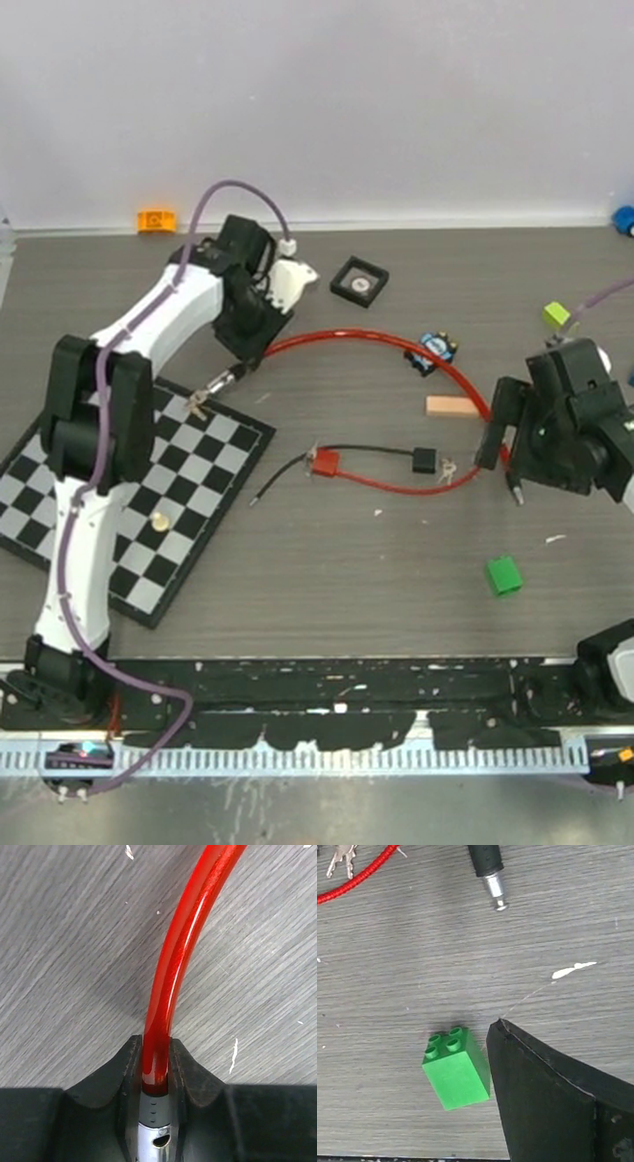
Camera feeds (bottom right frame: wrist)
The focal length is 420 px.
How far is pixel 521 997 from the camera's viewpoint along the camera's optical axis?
28.5 centimetres

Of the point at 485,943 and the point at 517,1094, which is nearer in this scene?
the point at 517,1094

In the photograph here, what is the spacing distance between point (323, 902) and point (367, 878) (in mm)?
34

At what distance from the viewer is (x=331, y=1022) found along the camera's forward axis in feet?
0.982

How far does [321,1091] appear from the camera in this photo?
325mm

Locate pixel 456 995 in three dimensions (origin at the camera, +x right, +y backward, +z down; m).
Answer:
(-0.014, -0.286, -0.006)

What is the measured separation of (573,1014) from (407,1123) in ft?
0.500

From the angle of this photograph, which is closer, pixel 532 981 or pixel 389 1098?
pixel 532 981

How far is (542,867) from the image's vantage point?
0.252 meters

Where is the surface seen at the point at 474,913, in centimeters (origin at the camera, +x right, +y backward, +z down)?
(-0.1, -26.3, -5.6)

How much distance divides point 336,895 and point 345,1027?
0.102 m

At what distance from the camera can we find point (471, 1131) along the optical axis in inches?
13.05

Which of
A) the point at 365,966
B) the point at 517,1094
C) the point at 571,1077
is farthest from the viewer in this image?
the point at 365,966

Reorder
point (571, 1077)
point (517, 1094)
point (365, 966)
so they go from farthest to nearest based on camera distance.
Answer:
point (365, 966) → point (517, 1094) → point (571, 1077)

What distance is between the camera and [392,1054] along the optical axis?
30.8 centimetres

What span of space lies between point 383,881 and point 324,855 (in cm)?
4.3

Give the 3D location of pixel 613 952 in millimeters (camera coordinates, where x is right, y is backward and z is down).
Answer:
(81, -271, -32)

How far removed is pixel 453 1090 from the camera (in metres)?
0.279

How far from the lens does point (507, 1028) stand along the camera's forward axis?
0.132 m

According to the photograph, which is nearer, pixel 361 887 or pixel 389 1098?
pixel 361 887

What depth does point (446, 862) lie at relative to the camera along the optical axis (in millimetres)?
251

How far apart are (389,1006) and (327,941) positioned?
63 millimetres
